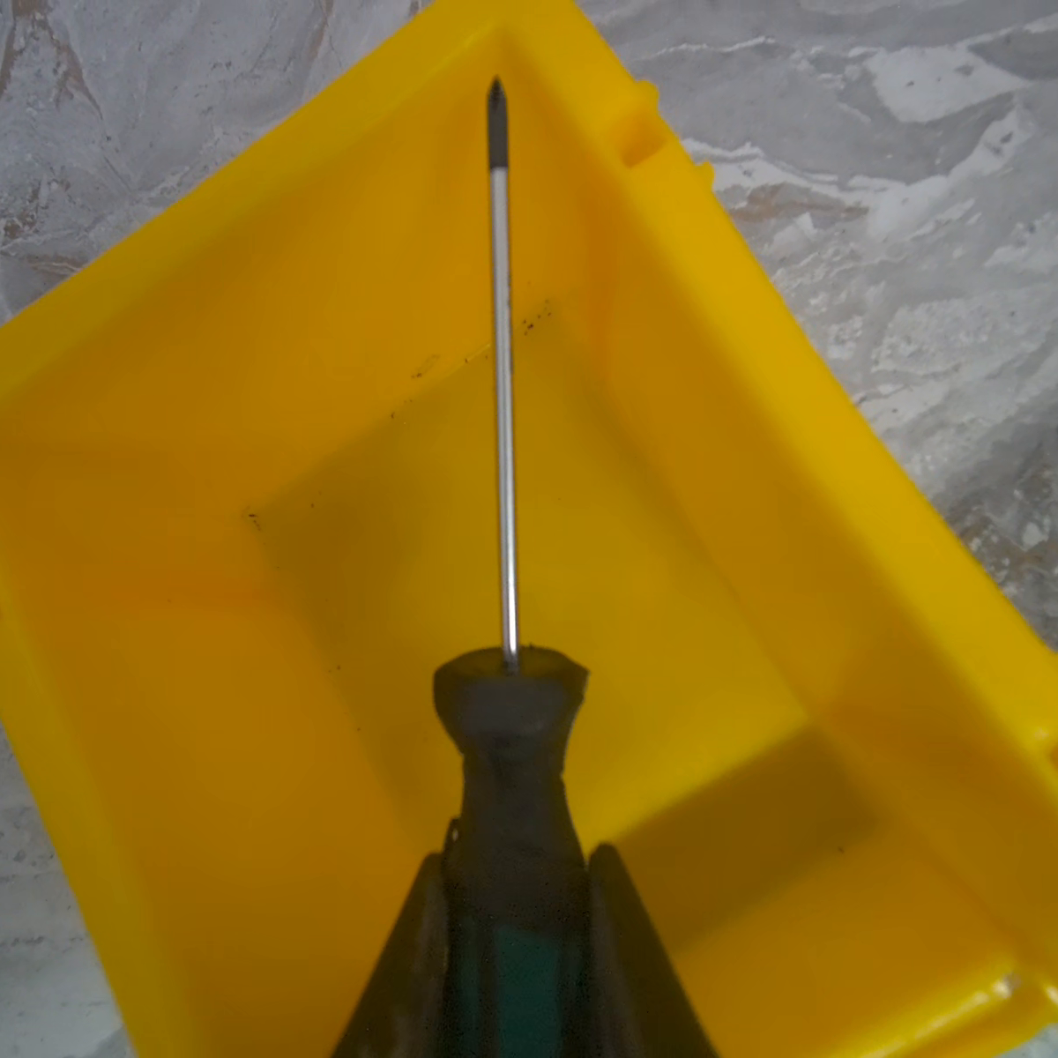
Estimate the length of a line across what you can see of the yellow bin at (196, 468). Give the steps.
True size ≈ 11.6 cm
Opposite edges: (108, 976), (866, 424)
Size in pixels = √((866 - 108)² + (976 - 424)²) = 938 px
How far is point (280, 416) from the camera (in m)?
0.134
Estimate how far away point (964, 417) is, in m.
0.143
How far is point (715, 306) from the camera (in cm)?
7.8
